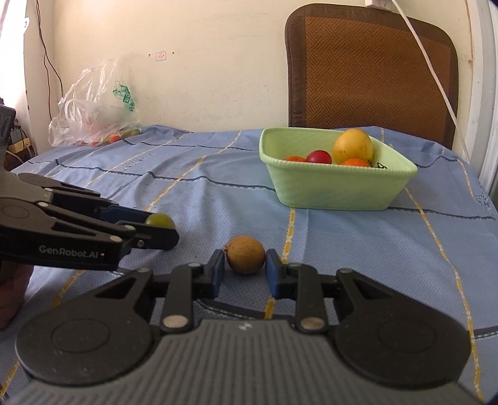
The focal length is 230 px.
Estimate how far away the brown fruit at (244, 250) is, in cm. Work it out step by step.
Real span ≈ 2.5 cm
Edge pixels: (240, 236), (251, 274)
Apparent span = √((251 - 240)² + (274 - 236)²) = 40 px
Depth = focal length · real span / apparent span = 230 · 2.5 / 40 = 14.4 cm
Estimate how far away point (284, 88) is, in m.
0.439
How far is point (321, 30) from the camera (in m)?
0.328
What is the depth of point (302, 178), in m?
0.201
